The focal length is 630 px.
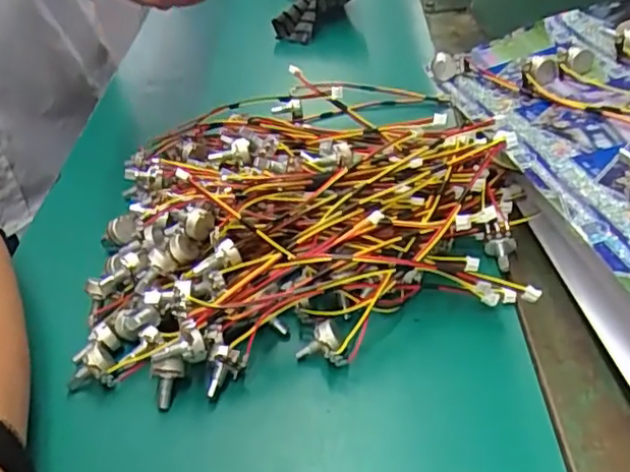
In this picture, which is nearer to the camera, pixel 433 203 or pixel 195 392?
pixel 195 392

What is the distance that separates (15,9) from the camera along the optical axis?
0.541 m

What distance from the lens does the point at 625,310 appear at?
0.257 m

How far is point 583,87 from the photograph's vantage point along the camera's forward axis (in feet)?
1.214

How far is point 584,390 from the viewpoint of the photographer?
287 millimetres

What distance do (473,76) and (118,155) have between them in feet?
1.271

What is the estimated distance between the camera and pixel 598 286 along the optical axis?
27.8 centimetres

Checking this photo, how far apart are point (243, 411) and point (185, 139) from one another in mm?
197

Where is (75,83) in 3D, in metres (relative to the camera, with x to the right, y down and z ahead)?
(-0.253, -0.161, 0.662)

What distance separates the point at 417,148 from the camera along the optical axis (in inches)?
14.06

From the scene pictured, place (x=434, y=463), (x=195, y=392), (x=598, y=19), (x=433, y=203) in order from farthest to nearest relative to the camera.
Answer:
(x=598, y=19), (x=433, y=203), (x=195, y=392), (x=434, y=463)

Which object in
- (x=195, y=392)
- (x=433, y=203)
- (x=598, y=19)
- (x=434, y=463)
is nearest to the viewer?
(x=434, y=463)

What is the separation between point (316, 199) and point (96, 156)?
404 millimetres

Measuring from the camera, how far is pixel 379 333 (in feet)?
1.081

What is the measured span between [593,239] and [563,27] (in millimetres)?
237

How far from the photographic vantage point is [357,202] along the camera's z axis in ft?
1.111

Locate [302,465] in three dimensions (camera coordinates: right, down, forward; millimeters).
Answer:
(-5, 99, 278)

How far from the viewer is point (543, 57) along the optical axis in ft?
1.300

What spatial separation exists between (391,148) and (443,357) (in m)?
0.122

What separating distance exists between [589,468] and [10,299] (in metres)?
0.278

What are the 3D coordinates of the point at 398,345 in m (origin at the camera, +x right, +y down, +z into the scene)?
(0.042, 0.055, 0.325)

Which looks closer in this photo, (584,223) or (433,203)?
(584,223)

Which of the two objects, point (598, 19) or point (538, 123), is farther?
point (598, 19)
